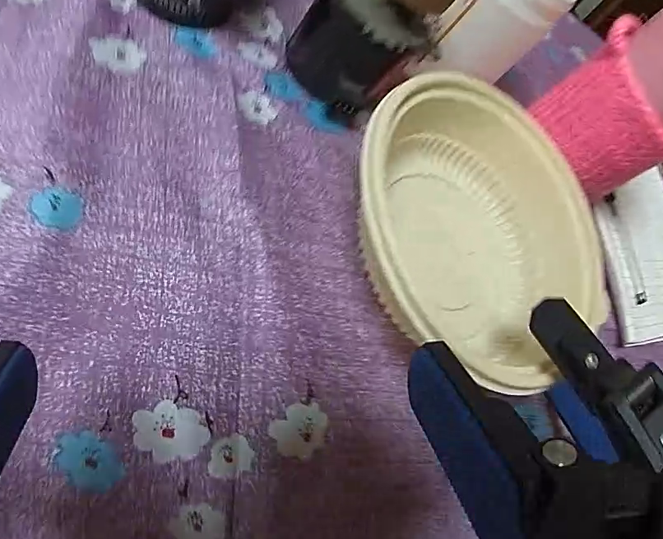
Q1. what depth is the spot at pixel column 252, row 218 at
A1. Around 20.2 cm.

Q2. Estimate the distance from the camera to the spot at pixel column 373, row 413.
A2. Around 20.5 cm.

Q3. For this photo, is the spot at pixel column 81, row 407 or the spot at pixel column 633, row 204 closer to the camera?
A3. The spot at pixel column 81, row 407.

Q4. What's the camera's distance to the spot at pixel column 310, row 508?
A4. Around 18.0 cm.

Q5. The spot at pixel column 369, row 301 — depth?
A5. Around 22.0 cm.

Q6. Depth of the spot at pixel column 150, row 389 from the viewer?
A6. Around 16.3 cm.

